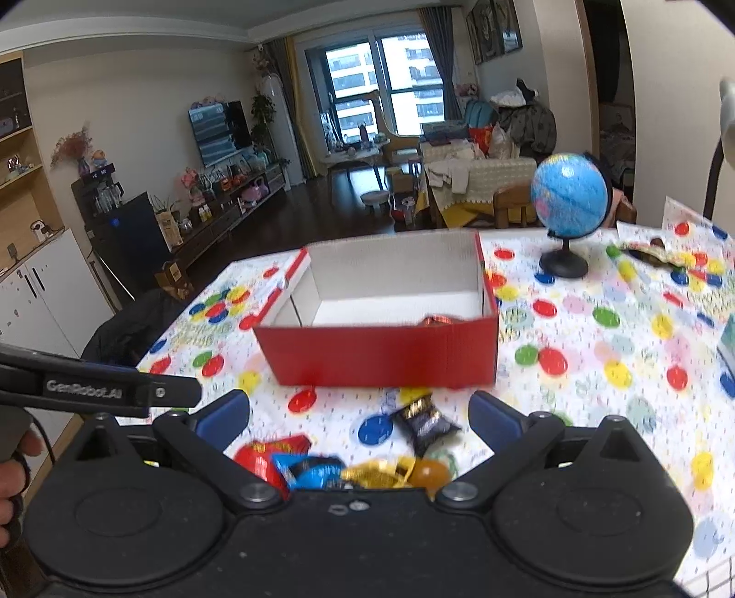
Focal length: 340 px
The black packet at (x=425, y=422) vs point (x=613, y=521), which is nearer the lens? Point (x=613, y=521).
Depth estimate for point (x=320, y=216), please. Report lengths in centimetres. Around 330.3 centimetres.
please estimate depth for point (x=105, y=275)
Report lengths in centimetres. Around 203.4 centimetres.
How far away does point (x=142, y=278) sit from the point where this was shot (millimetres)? Around 2116 millimetres.
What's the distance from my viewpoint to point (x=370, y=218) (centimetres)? Around 298.5 centimetres.
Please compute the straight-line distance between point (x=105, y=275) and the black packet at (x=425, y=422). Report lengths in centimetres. Around 264.2 centimetres.
